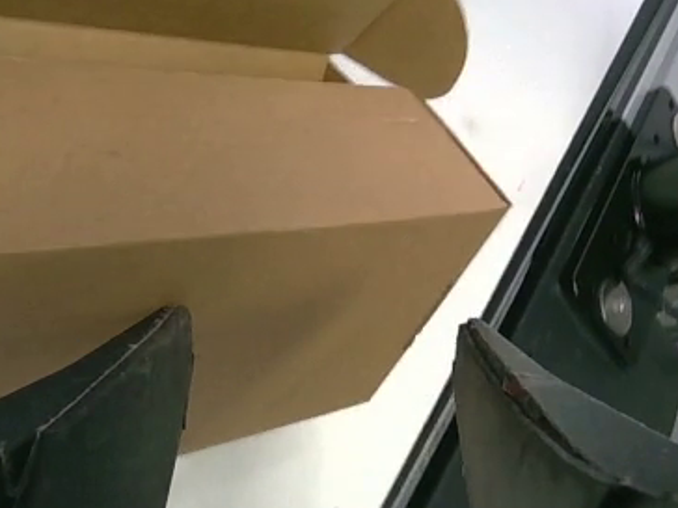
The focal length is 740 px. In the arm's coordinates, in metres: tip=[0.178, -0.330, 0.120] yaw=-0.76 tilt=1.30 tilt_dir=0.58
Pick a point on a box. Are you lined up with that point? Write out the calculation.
Box: pixel (40, 127)
Going straight down, the gripper lands at: (242, 351)
Error right in the picture ≈ -0.056 m
Error up in the picture ≈ 0.032 m
Picture right, in the arm's axes = (cos(yaw), sin(yaw)) = (cos(-0.76), sin(-0.76)) = (0.725, -0.689)
Picture up, in the arm's axes = (-sin(yaw), cos(yaw)) = (0.689, 0.725)
Move = error right × picture right + error up × picture up = -0.056 × (0.725, -0.689) + 0.032 × (0.689, 0.725) = (-0.019, 0.062) m
Target = tip + move = (0.178, -0.330) + (-0.019, 0.062) = (0.159, -0.268) m
Length of the move = √((-0.019)² + 0.062²) = 0.065 m
Lined up (within 0.02 m)? 0.065 ≥ 0.02, so no
